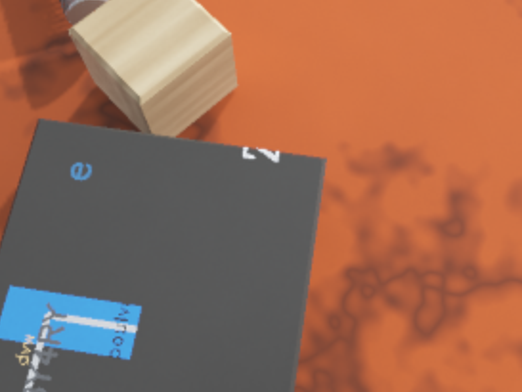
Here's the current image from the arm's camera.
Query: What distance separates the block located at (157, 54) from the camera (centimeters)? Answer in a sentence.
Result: From the viewpoint of this photo, the block located at (157, 54) is 14.9 cm away.
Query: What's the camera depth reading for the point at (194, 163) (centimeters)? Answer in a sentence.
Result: Relative to the camera, the point at (194, 163) sits at a depth of 13.6 cm.
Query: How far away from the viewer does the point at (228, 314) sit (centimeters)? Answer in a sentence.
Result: The depth at the point at (228, 314) is 12.6 cm.
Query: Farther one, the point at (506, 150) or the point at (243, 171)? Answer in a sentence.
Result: As for the point at (506, 150) and the point at (243, 171), the farther away is the point at (506, 150).
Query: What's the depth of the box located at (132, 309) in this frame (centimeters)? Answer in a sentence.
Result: Measured from the camera, the box located at (132, 309) is 12.7 cm away.
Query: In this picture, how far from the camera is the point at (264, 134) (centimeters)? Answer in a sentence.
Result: The estimated depth of the point at (264, 134) from the camera is 17.0 cm.
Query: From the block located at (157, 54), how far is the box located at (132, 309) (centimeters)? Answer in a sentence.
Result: The vector from the block located at (157, 54) to the box located at (132, 309) has a length of 5.5 cm.
